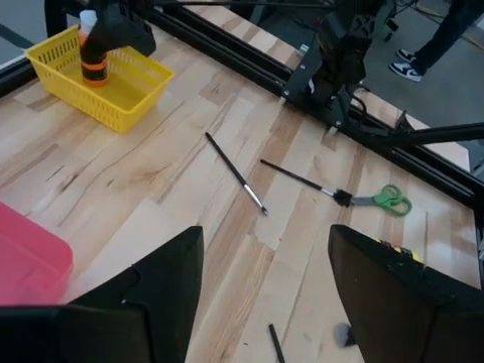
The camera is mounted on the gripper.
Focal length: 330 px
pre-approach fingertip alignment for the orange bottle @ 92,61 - Left: 21.3 cm, up: 6.3 cm
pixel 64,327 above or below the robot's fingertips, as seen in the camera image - Below
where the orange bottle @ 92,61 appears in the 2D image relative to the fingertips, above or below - Above
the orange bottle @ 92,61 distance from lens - 43.6 cm
